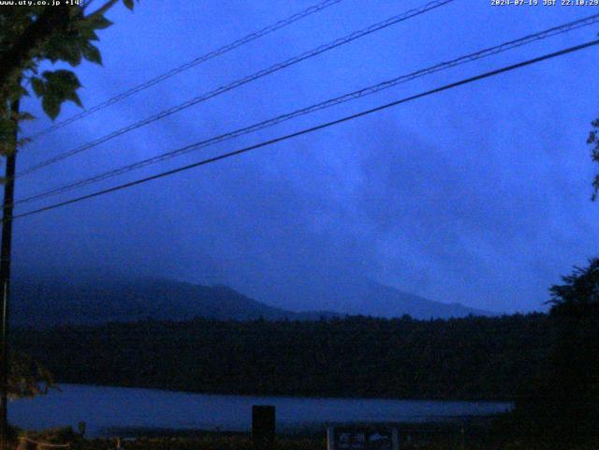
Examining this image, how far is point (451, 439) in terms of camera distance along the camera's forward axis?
67.8 feet

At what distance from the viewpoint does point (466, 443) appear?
1886 centimetres

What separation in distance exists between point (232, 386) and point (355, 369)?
7.04 metres

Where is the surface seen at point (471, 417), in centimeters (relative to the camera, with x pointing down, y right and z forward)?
(651, 581, 2775)

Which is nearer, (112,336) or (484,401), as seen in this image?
(484,401)

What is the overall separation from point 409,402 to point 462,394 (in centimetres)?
342

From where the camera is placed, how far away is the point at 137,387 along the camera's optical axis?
4803 cm

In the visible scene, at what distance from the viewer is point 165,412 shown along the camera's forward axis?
107ft

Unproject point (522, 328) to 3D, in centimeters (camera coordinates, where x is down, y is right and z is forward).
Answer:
(496, 1071, 3934)

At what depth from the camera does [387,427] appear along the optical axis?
11.9m

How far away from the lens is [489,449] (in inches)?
678

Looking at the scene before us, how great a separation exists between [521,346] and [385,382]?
7.04m

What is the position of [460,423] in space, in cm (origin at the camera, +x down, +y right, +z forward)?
(621, 506, 2573)

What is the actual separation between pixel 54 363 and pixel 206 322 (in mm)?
9626

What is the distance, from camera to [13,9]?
16.3 feet

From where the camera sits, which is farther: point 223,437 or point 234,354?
point 234,354

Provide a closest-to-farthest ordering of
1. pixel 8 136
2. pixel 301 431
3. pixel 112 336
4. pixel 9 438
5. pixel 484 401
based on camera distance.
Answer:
pixel 8 136 < pixel 9 438 < pixel 301 431 < pixel 484 401 < pixel 112 336

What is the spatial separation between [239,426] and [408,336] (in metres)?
17.5

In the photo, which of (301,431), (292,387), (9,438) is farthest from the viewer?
(292,387)

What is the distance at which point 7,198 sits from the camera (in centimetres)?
1962

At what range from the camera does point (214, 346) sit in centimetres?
4781

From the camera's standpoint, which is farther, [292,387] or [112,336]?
[112,336]

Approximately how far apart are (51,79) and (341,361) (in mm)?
39441
